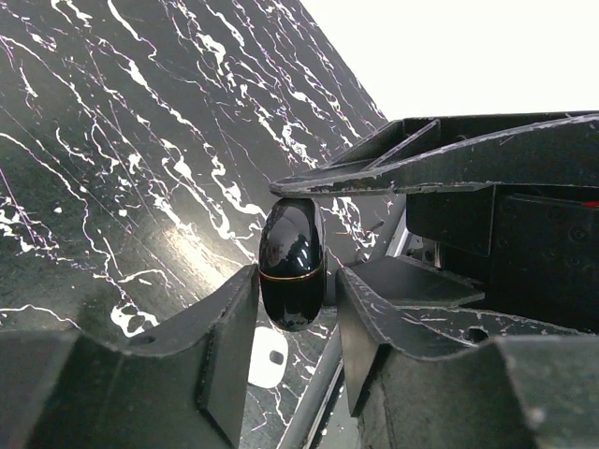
Question: In 3D, how far are the fingertips from the small black earbud, in mm? Answer in a sentence.
Answer: It measures 31mm.

